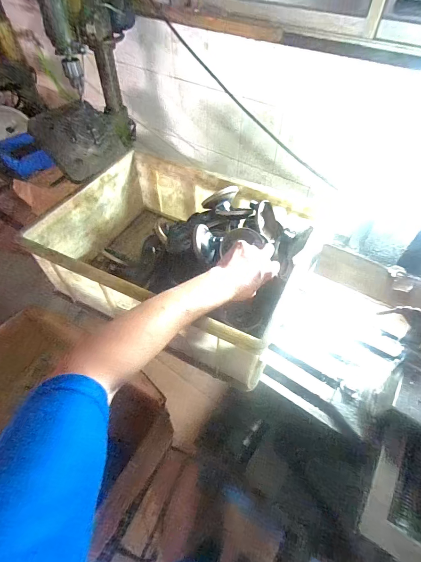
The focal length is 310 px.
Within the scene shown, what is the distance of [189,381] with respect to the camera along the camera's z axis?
4.906 ft

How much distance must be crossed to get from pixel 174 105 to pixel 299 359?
62.78 inches

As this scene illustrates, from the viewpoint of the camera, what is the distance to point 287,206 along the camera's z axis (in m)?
0.615

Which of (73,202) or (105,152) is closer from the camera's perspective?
(73,202)

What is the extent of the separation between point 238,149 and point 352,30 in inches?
24.82

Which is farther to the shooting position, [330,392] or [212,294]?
[330,392]

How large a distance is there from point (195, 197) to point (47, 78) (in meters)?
2.170

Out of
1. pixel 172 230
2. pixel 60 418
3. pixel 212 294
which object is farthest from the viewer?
pixel 172 230

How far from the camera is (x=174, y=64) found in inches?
58.87

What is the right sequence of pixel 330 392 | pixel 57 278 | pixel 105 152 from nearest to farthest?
pixel 330 392 → pixel 57 278 → pixel 105 152

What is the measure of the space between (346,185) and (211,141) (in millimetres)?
761

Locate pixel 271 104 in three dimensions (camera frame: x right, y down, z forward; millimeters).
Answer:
(264, -762, 1333)

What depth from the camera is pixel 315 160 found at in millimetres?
1407

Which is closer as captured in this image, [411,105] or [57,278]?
[57,278]

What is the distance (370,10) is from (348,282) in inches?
39.38

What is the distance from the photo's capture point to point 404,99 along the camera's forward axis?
1050mm

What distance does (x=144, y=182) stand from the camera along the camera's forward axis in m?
0.764

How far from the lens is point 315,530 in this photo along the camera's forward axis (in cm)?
55.4

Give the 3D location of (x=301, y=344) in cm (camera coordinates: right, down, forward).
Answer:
(17.8, 12.5, 60.6)

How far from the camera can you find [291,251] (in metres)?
0.592

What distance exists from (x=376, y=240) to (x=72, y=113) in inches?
42.92

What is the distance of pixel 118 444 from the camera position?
21.77 inches

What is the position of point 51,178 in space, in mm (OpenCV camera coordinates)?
(-725, -466, 1400)
